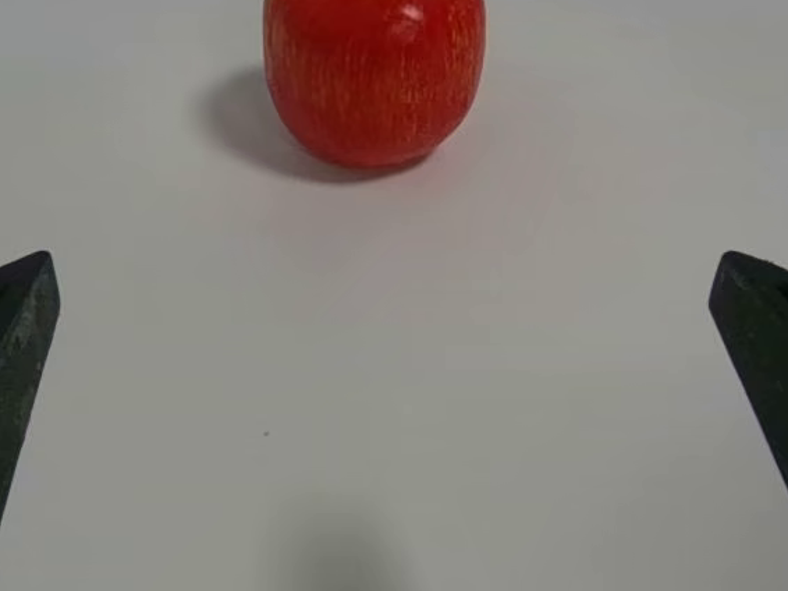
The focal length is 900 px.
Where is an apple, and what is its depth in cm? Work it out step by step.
Pixel: (371, 3)
Edges: (263, 52), (483, 52)
Size in the image = 483 - 263 = 220 px
True size: about 8.1 cm
Distance = focal length * true size / size in the image = 900 * 8.1 / 220 = 33.1 cm
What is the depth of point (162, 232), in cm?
33.6
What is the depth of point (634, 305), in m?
0.30
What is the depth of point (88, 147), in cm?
37.3
